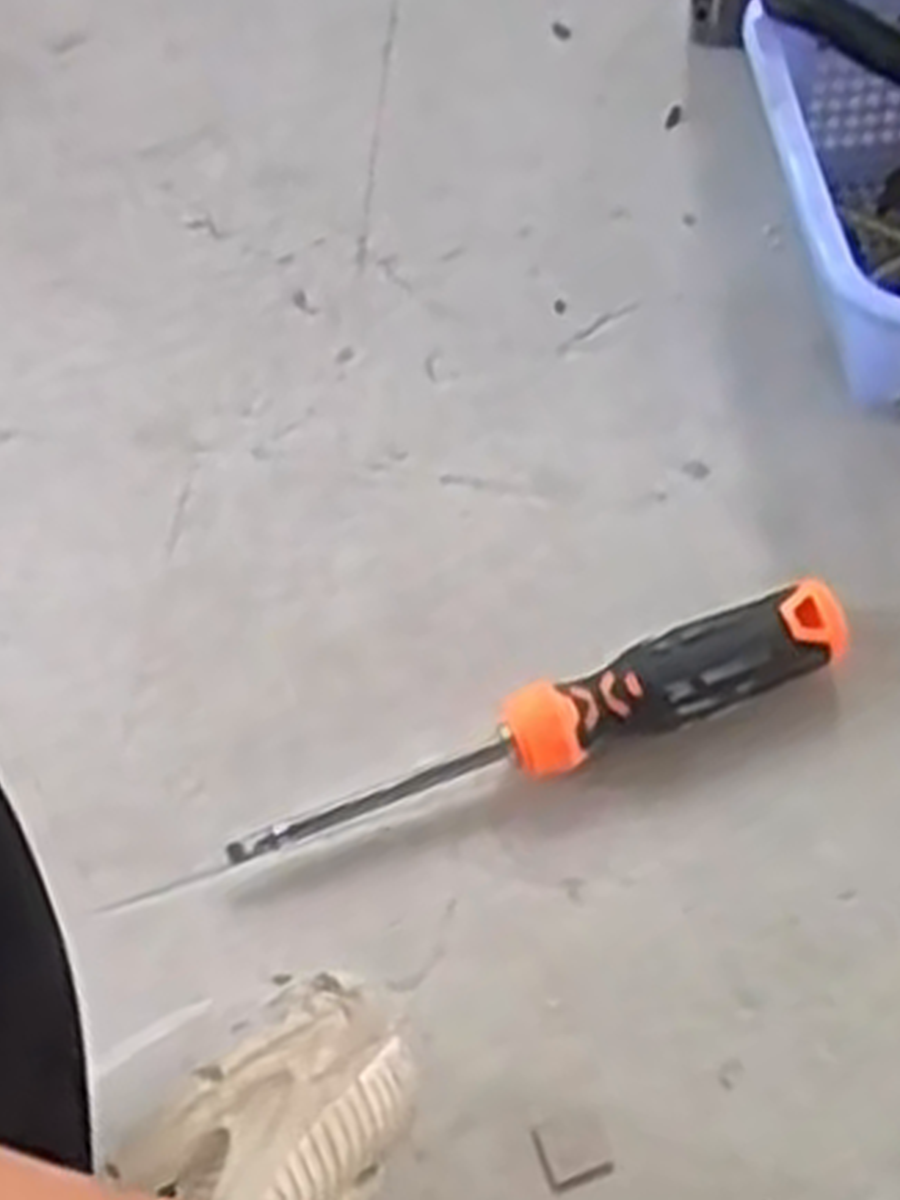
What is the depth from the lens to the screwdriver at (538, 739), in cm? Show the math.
Edge pixels: (224, 856), (844, 613)
Actual span across the view ≈ 20.4 cm
Span in pixels = √((844 - 224)² + (856 - 613)²) = 666 px
Focal length ≈ 1720 px
Depth = focal length · actual span / span in pixels = 1720 · 20.4 / 666 = 52.7 cm
